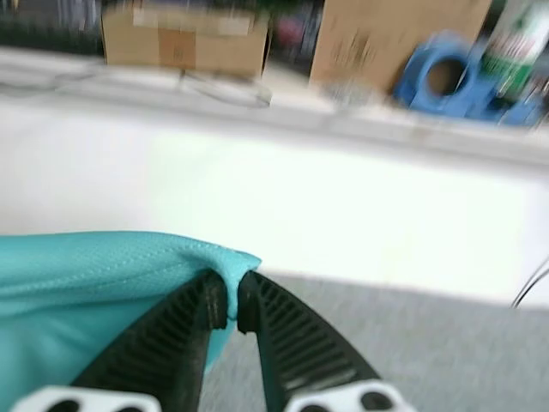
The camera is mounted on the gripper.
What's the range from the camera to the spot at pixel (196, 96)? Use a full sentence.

The camera's distance to the spot at pixel (196, 96) comes out to 46.9cm.

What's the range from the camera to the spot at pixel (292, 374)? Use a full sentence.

The camera's distance to the spot at pixel (292, 374) comes out to 8.3cm.

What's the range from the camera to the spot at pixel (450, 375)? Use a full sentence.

The camera's distance to the spot at pixel (450, 375) comes out to 45.0cm.

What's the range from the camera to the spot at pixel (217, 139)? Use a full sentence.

The camera's distance to the spot at pixel (217, 139) comes out to 50.4cm.

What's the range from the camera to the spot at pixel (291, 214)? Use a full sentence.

The camera's distance to the spot at pixel (291, 214) comes out to 55.7cm.

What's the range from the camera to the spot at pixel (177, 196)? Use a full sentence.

The camera's distance to the spot at pixel (177, 196) comes out to 54.5cm.

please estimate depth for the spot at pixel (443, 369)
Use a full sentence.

The photo places the spot at pixel (443, 369) at a depth of 45.5cm.

